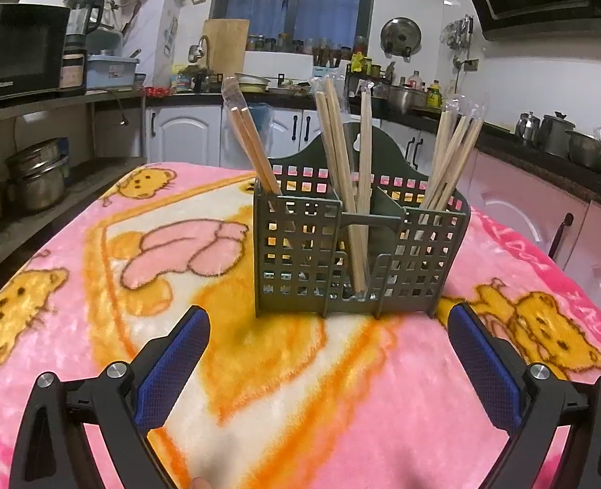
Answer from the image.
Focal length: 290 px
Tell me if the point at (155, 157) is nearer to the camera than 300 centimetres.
yes
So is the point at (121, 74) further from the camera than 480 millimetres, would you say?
yes
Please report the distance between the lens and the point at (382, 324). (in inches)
9.9 inches
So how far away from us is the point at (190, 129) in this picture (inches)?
53.2 inches
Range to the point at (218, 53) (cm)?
157.7 centimetres
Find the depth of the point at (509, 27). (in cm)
82.8 centimetres
